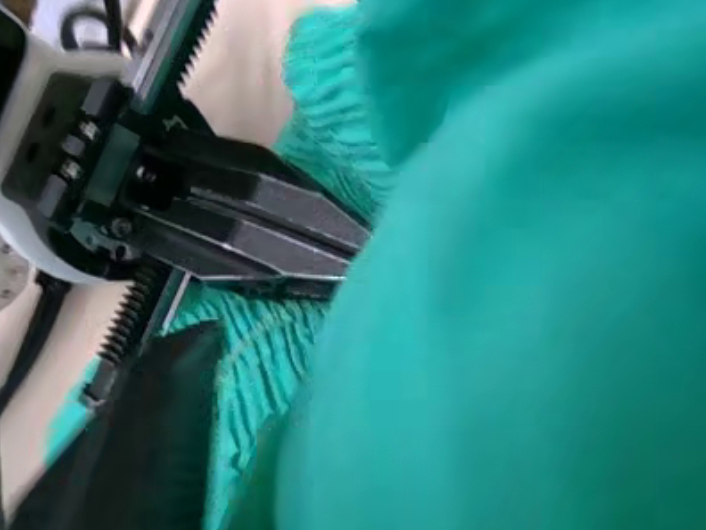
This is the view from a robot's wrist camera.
Tell me how far into the scene point (662, 384) sits, measured from the camera. In cm, please. Roughly is fine. Leave out the unit.
Answer:
7
Tell me how far into the scene point (66, 170) sits, measured from the camera. In cm, please. Roughly is fine. Leave out the unit.
Answer:
16
Tell me how far into the scene point (161, 438) sits, measured from the camera. In cm, please. Roughly is fine. Leave out the unit.
Answer:
7
Tell me how far into the scene point (180, 393) sits, measured from the camera. In cm, please. Roughly is fine. Leave out the unit.
Answer:
8
Tell me how far into the scene point (286, 4) sits, measured from the camera. In cm, please. Roughly is fine. Leave out the unit.
Answer:
26
Tell me how far into the scene point (261, 286) sits, measured from the camera. In cm, please. Roughly is fine. Leave out the unit.
Answer:
14
